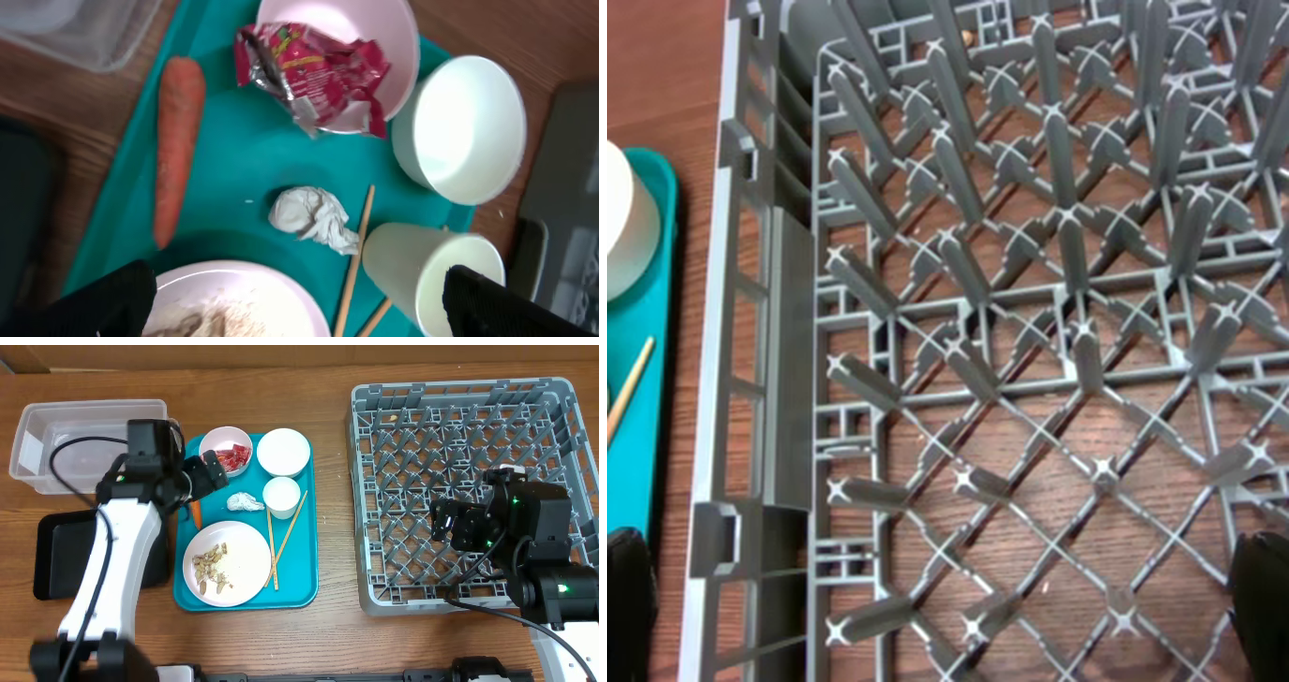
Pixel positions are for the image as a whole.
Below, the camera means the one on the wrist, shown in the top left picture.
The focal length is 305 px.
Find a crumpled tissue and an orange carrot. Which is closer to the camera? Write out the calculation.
Crumpled tissue: pixel (314, 215), depth ~ 22.3 cm
Orange carrot: pixel (178, 149), depth ~ 19.8 cm
Compare the depths: 19.8 < 22.3
Closer to the camera: orange carrot
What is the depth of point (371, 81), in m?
0.21
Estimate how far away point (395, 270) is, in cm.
21.2
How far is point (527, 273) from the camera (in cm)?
31.4
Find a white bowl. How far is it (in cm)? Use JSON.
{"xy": [398, 37], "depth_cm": 21.5}
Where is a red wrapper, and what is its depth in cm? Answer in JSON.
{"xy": [314, 69], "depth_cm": 19.2}
